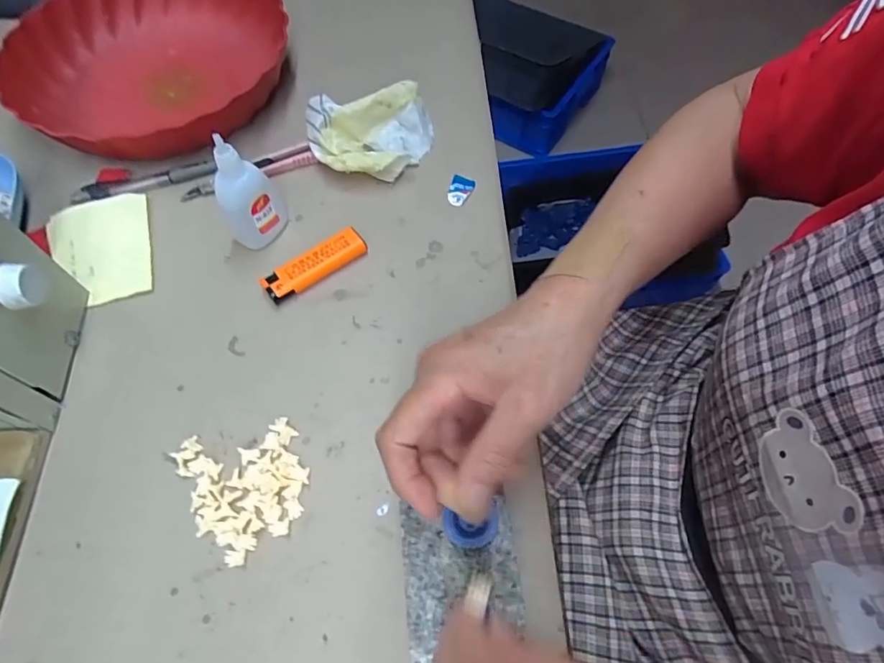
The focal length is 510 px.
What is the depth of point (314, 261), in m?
0.37
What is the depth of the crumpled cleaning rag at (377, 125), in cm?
43.2
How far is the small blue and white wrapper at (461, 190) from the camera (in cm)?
42.8
